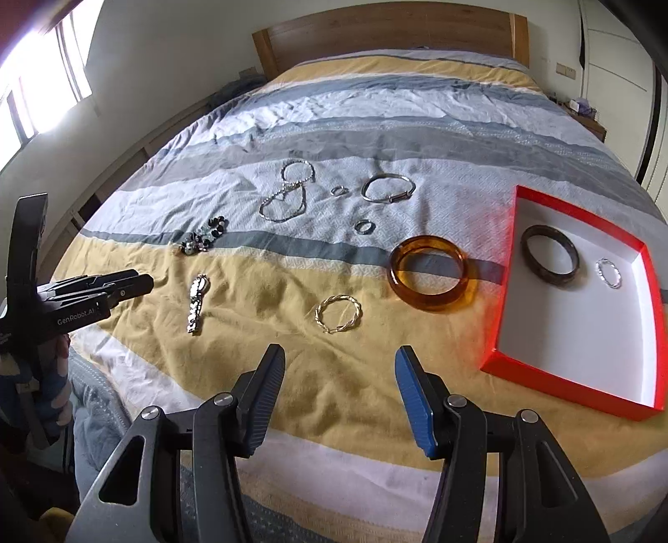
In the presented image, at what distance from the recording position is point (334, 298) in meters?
0.227

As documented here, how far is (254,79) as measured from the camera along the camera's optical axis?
4.575 ft

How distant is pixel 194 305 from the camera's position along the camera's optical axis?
24.6 centimetres

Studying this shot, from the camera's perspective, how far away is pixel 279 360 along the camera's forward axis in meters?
0.105

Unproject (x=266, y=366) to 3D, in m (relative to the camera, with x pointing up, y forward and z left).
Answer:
(-0.032, 0.094, 0.029)

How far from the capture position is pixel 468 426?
6.0 cm

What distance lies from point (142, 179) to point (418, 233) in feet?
2.922

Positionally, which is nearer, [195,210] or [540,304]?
[540,304]

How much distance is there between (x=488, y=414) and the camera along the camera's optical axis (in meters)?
0.068

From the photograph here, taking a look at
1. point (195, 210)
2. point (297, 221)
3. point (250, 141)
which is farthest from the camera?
point (250, 141)

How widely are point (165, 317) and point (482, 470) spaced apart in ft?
1.013

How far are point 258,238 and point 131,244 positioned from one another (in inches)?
12.78

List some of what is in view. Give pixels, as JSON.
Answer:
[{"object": "gold bangle", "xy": [339, 320]}, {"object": "red box", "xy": [509, 267]}]

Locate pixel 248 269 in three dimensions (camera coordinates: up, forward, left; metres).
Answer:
(0.016, 0.263, 0.098)

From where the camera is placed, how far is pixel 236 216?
0.328 meters

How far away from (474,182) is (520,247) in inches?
4.63

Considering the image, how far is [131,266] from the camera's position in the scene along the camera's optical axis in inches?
12.96

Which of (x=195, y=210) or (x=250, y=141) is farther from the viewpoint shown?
(x=250, y=141)
